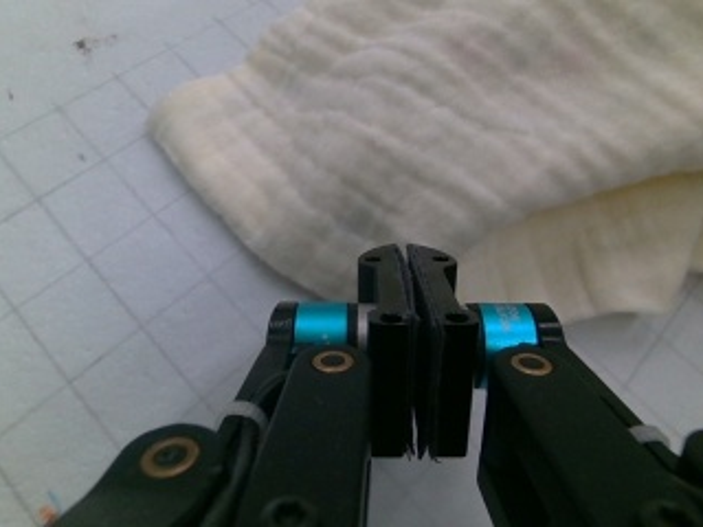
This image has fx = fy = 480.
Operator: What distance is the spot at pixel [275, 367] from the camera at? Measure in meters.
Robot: 0.075 meters
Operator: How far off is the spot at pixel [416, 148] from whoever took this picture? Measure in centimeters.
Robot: 10.9 centimeters
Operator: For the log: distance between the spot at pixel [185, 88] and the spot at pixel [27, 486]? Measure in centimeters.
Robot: 11.4 centimeters
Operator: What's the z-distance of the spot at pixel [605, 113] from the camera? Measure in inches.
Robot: 4.7 inches
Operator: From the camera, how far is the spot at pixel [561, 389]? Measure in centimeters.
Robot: 6.4 centimeters
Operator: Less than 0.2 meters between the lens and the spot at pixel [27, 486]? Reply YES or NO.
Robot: YES
